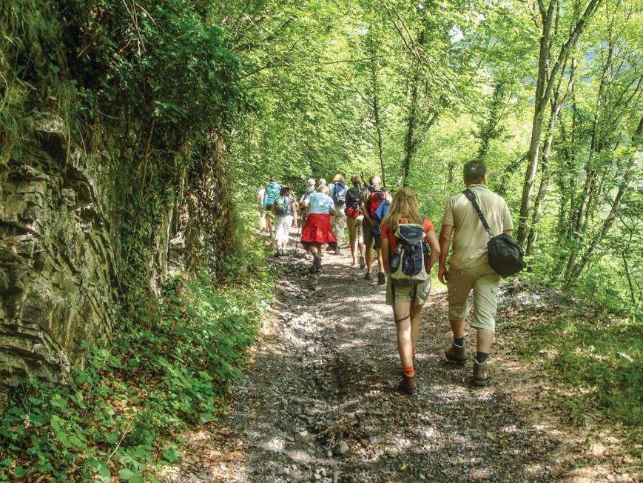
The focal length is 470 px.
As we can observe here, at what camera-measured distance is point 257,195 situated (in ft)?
45.9

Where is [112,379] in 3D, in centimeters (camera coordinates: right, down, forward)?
(-197, 130, 438)

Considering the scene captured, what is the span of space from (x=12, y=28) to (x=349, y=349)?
5390 millimetres

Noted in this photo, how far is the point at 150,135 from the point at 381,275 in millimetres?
6082

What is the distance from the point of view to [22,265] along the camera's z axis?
3552 mm

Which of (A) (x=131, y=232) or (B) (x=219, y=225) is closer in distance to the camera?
(A) (x=131, y=232)

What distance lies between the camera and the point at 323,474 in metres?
4.12

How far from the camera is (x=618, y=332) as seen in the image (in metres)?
6.39

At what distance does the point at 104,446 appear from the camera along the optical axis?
3575 mm

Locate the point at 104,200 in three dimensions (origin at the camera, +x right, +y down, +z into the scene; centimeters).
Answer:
(-224, -42, 479)

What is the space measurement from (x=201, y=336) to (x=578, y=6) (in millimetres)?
10106

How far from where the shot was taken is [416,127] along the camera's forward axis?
51.5 feet

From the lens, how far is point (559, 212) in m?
15.2

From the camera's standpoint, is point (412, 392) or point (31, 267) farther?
point (412, 392)

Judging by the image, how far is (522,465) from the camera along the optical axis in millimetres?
3942

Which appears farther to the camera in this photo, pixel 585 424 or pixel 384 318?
pixel 384 318

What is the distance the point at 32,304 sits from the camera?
3.58m

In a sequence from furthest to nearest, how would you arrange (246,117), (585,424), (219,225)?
(219,225)
(246,117)
(585,424)

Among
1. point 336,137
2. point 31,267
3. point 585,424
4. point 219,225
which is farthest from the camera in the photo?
point 336,137

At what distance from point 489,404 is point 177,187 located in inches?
193

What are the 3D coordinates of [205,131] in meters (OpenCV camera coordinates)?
(-1.68, -1.59, 6.75)

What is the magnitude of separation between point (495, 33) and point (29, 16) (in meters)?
8.20

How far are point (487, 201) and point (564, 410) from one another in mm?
2314
